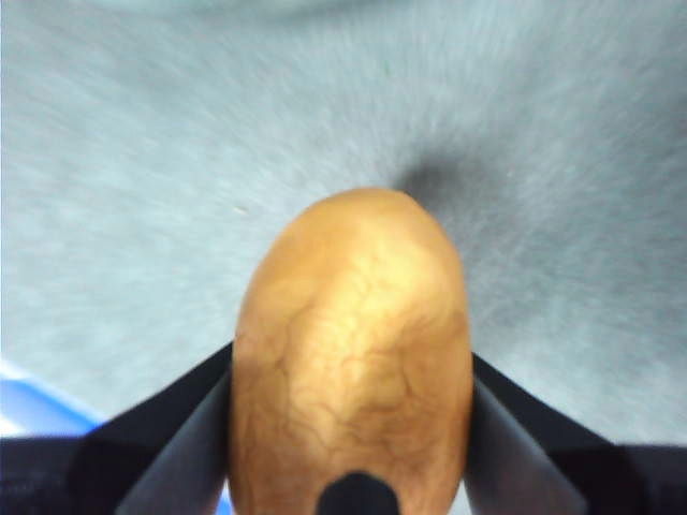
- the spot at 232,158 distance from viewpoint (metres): 0.182
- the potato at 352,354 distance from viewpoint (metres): 0.079
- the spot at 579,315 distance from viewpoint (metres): 0.170
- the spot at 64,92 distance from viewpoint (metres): 0.189
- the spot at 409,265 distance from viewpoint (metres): 0.089
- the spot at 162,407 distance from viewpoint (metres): 0.089
